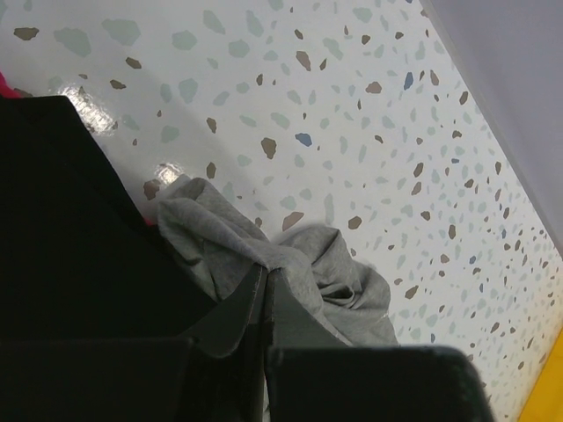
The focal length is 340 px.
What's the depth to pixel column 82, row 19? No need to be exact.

~23 cm

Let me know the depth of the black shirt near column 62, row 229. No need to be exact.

~18 cm

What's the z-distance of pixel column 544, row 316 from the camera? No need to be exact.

~64 cm

